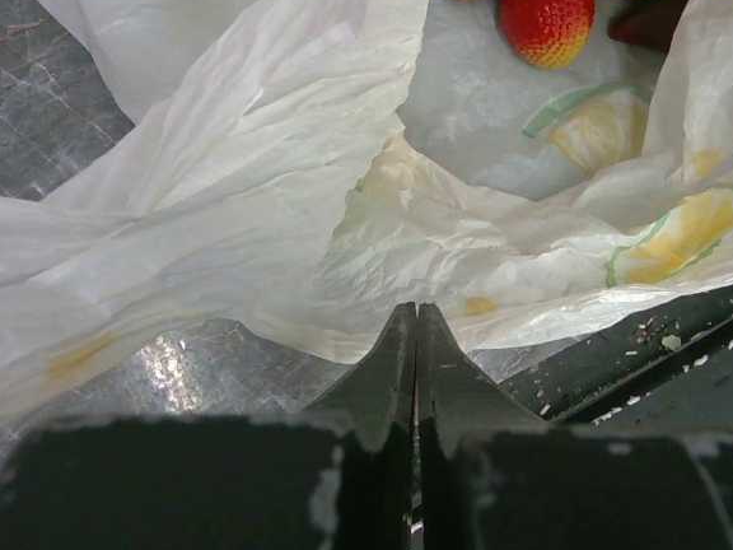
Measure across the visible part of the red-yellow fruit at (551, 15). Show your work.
Physical span ~ 3.6 cm
Edge pixels: (499, 15), (593, 15)
Span in the image = 593 - 499 = 94 px
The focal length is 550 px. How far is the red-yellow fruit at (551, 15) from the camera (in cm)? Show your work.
Distance from the camera = focal length * physical span / span in the image = 550 * 3.6 / 94 = 21.1 cm
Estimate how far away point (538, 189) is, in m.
0.229
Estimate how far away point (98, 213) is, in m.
0.137
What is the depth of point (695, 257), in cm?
17.5
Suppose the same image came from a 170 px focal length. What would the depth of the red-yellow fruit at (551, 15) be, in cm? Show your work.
Distance from the camera = focal length * physical span / span in the image = 170 * 3.6 / 94 = 6.5 cm
